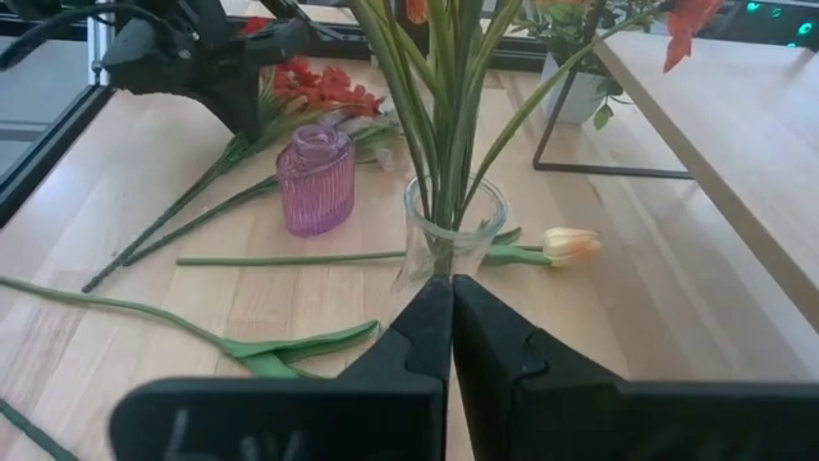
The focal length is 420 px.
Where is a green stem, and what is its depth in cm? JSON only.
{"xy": [49, 293], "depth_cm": 28.1}
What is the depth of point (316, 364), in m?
0.268
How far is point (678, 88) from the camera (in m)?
0.275
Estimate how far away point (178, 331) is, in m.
0.273
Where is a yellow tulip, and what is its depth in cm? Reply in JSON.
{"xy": [572, 245], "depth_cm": 33.1}
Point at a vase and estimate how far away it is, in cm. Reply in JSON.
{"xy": [584, 100], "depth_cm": 46.7}
